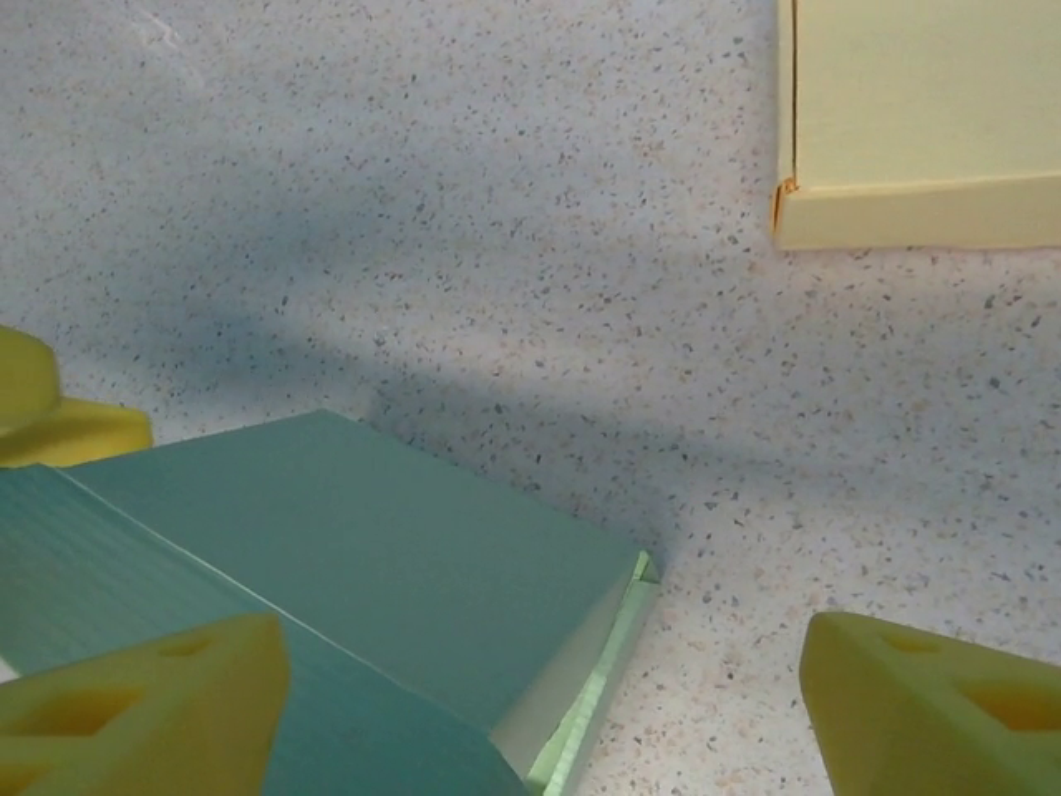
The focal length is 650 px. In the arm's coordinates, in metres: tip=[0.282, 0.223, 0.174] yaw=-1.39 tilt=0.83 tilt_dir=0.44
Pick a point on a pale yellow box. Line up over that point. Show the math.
Pale yellow box: pixel (919, 120)
Going straight down, the gripper lands at: (659, 634)
Offset right in the picture ≈ 0.106 m
Offset up in the picture ≈ 0.170 m
Picture right, in the arm's axes = (cos(yaw), sin(yaw)) = (cos(-1.39), sin(-1.39)) = (0.180, -0.984)
Picture up, in the arm's axes = (-sin(yaw), cos(yaw)) = (0.984, 0.180)
Move = offset right × picture right + offset up × picture up = 0.106 × (0.180, -0.984) + 0.170 × (0.984, 0.180) = (0.186, -0.074) m
Goal = tip + move = (0.282, 0.223) + (0.186, -0.074) = (0.468, 0.149) m
Distance to move = √(0.186² + (-0.074)²) = 0.200 m
Lined up to begin with (within 0.02 m)? 0.200 ≥ 0.02, so no
